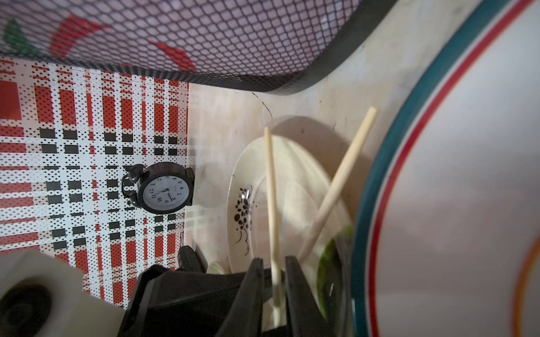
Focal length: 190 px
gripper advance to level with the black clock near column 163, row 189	27.4 centimetres
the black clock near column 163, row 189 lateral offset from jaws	23.4 centimetres to the left
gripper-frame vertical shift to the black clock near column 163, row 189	13.5 centimetres down
